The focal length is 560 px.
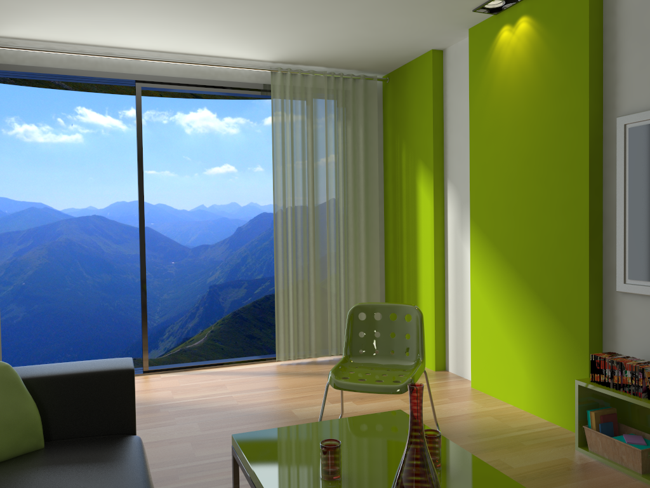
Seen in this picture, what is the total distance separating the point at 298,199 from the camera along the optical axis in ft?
16.4

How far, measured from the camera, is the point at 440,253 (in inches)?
183

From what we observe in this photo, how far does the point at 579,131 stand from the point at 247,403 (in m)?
2.72

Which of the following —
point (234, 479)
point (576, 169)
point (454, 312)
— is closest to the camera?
point (234, 479)

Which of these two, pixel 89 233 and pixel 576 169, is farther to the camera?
pixel 89 233

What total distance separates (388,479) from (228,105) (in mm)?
9845

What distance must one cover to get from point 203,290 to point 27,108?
14.5 ft

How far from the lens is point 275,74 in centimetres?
491

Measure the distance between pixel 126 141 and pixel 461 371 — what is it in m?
8.15

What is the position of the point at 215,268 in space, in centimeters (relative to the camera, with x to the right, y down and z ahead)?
(-213, 48, 1096)

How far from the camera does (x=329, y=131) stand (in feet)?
16.8

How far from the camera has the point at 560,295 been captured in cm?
333

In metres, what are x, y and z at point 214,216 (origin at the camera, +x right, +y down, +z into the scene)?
(-2.14, -0.52, 10.94)

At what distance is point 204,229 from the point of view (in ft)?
35.8

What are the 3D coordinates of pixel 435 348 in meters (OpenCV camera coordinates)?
(0.91, 0.86, 4.65)

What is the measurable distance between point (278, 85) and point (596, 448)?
363cm

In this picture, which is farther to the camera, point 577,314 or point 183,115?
point 183,115

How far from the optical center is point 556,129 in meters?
3.33

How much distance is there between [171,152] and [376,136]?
648cm

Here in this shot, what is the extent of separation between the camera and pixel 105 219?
10306 mm

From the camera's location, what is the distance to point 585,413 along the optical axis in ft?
9.88

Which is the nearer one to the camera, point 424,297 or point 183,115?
point 424,297

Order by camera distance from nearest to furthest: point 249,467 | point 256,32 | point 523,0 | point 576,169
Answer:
point 249,467
point 576,169
point 523,0
point 256,32
